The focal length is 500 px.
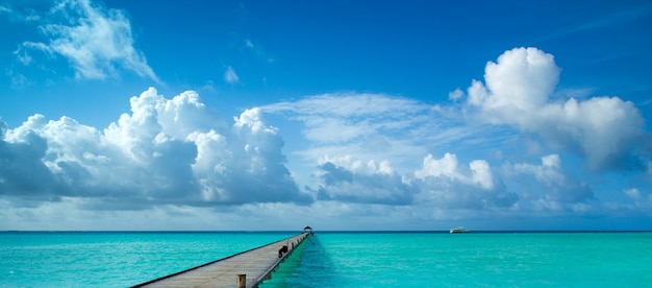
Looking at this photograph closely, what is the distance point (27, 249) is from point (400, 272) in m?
53.0

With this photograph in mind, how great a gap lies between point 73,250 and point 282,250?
38.7m

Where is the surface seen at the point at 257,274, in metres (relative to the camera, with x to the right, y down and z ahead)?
(-3.01, 5.76, 21.84)

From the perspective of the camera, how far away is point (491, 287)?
2484 cm

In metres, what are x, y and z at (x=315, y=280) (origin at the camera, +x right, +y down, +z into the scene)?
(-0.61, 7.54, 27.48)

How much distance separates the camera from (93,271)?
107 ft

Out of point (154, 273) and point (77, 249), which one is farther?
point (77, 249)

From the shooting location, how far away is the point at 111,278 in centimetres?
2934

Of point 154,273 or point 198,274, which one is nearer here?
point 198,274

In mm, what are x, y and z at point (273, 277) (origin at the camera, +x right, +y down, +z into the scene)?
(-2994, 7559, 28203)

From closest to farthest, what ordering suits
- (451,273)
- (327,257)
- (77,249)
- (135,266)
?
(451,273) < (135,266) < (327,257) < (77,249)

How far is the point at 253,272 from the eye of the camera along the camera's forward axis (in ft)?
74.1

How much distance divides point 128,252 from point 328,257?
25.2 metres

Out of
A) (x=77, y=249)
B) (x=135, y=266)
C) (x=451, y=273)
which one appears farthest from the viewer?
(x=77, y=249)

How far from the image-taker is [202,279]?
768 inches

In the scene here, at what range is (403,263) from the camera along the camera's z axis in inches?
1519

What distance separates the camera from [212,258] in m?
47.7

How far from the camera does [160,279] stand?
18.9m

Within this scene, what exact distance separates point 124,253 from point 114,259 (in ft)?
35.2

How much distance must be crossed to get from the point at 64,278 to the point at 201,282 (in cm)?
1522

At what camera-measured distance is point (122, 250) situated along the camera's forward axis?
5888 centimetres

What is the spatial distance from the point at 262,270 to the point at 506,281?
44.0ft
